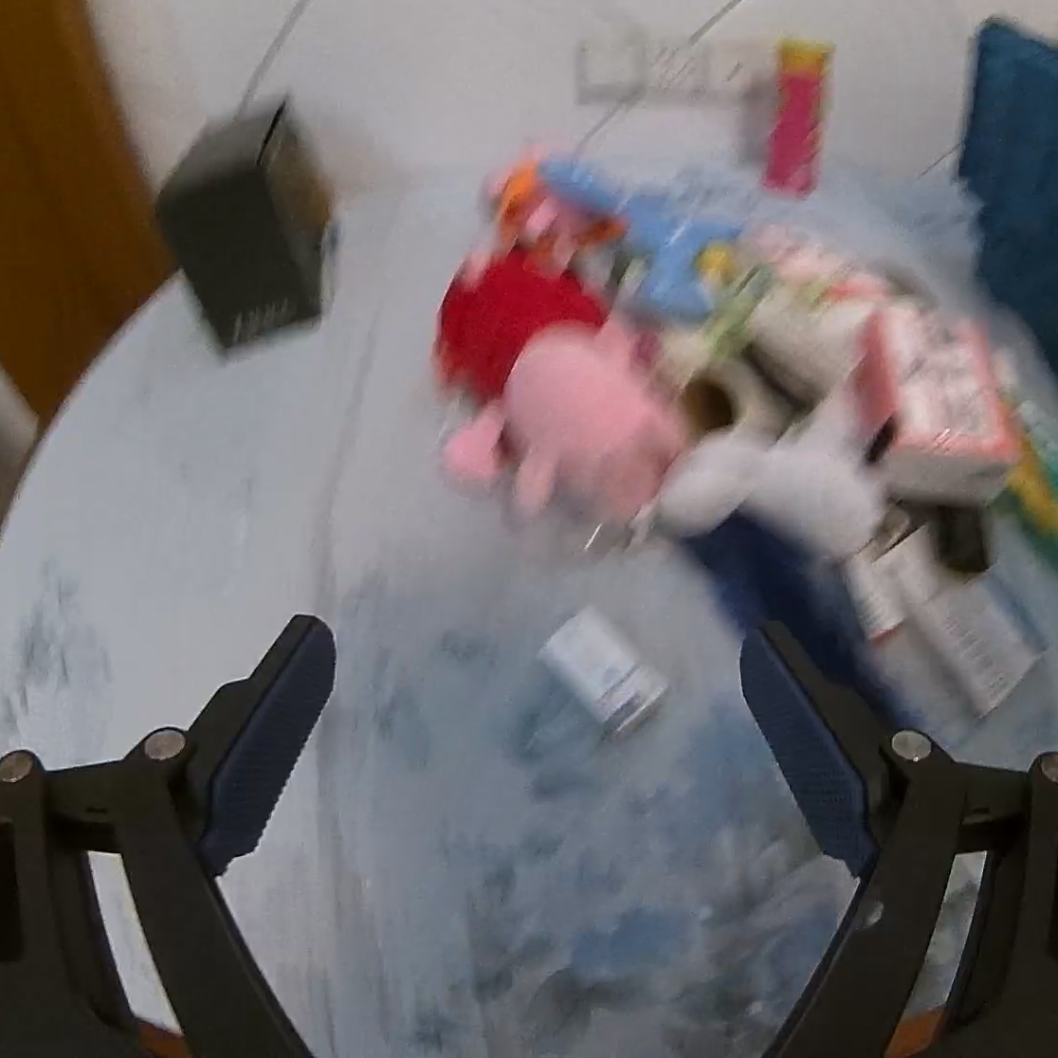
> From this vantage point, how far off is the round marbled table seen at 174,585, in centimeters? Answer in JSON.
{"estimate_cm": 34.7}
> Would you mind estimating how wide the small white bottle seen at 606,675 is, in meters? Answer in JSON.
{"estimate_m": 0.037}
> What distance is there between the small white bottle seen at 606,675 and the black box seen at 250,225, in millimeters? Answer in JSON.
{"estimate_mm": 442}
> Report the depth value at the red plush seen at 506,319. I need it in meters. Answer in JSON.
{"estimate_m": 0.329}
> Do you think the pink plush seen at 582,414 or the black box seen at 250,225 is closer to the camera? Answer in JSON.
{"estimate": "pink plush"}
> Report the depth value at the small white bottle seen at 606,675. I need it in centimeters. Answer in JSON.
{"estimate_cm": 26.3}
